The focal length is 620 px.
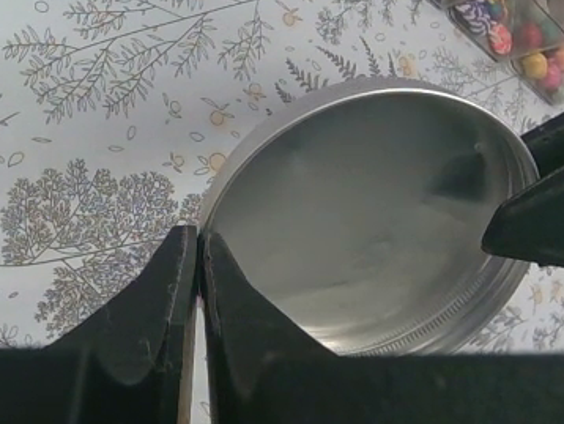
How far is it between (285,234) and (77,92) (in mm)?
169

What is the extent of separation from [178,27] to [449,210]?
0.207 m

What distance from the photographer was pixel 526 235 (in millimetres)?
158

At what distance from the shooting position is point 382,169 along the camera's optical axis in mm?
155

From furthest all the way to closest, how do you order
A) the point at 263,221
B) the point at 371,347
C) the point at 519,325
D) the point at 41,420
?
the point at 519,325, the point at 371,347, the point at 263,221, the point at 41,420

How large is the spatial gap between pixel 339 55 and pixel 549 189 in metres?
0.266

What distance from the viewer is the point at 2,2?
0.259m

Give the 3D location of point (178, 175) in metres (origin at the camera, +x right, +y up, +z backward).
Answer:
(-0.053, 0.019, -0.312)

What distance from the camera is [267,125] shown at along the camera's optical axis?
0.457ft

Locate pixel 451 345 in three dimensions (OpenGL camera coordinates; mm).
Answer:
(45, -35, -175)

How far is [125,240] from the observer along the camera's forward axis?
0.290m

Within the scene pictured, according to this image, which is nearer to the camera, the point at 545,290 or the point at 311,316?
the point at 311,316

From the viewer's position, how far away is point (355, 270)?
16.9 cm

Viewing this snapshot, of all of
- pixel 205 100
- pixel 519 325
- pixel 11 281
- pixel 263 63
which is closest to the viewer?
pixel 11 281

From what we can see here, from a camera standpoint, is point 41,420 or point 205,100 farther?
point 205,100

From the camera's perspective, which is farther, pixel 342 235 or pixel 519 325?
pixel 519 325

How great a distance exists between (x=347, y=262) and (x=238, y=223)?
0.113 feet

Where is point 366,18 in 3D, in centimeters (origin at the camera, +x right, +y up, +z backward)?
(5.7, 13.2, -42.1)

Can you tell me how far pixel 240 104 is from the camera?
1.125ft

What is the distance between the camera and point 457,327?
17.6cm

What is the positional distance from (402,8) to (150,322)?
408 millimetres

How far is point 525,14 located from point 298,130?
1.456ft

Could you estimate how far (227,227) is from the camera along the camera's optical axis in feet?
0.486
